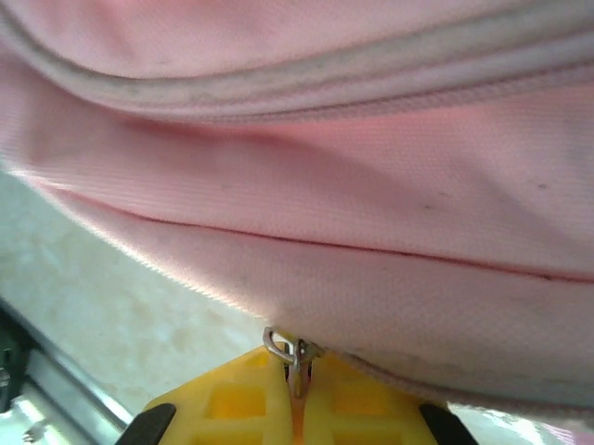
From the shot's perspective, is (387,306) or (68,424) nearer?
(387,306)

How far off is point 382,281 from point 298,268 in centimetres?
1.6

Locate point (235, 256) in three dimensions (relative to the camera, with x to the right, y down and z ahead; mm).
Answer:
(-13, 6, 74)

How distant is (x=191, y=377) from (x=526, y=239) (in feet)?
0.633

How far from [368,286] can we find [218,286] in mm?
31

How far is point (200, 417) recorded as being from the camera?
6.1cm

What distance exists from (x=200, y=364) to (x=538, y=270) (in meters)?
0.182

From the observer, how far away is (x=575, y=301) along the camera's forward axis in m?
0.060

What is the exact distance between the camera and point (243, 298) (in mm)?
74

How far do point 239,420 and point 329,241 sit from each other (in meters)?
0.035

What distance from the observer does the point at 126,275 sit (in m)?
0.222

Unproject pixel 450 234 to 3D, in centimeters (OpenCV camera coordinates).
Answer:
(2.8, 0.1, 6.6)

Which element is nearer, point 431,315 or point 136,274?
point 431,315

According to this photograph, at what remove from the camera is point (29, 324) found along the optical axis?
267mm

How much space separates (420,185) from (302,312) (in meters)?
0.033

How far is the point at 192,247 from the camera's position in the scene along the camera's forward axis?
0.078m

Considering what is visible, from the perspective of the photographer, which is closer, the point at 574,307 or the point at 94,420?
the point at 574,307

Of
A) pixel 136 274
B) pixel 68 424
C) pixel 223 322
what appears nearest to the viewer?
pixel 223 322

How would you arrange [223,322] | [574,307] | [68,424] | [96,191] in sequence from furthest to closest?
1. [68,424]
2. [223,322]
3. [96,191]
4. [574,307]

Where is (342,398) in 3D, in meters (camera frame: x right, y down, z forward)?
(0.008, 0.032, 0.067)

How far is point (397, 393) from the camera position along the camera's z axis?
67 millimetres

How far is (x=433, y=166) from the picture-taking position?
0.230 feet

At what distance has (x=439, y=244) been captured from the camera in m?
0.066
